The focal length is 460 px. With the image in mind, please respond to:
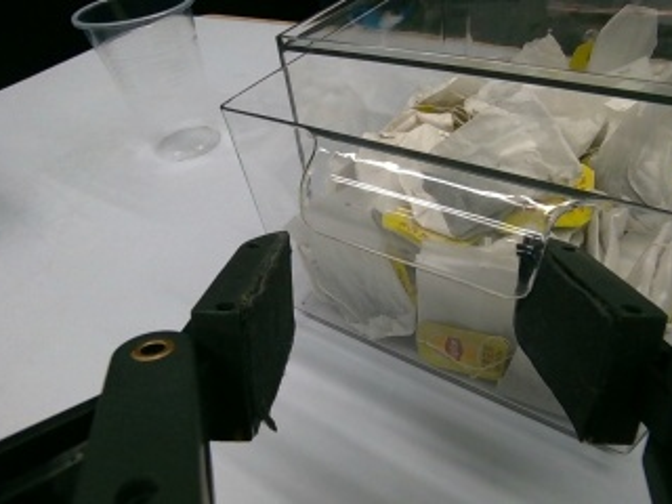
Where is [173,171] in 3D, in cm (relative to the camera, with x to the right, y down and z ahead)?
(-11.0, -5.5, 31.9)

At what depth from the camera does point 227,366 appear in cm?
7.2

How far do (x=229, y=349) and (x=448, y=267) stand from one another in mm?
70

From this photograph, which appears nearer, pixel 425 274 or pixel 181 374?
pixel 181 374

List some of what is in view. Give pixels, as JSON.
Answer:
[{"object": "clear box", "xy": [265, 158]}]

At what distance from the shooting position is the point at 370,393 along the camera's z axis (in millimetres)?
180

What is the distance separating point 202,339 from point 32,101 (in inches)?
18.60

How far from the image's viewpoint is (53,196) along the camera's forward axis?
1.037 feet

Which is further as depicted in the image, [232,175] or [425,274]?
[232,175]

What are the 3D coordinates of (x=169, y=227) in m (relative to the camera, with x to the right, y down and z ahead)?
(-0.097, -0.014, 0.274)

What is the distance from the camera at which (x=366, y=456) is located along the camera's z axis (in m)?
0.16

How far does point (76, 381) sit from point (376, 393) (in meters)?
0.13

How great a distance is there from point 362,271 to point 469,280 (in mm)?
48

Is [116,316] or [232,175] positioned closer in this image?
[116,316]

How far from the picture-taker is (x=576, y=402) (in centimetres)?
7.2

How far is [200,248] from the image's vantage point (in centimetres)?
25.7

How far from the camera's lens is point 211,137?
330mm

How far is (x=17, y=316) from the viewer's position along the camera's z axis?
0.786 ft
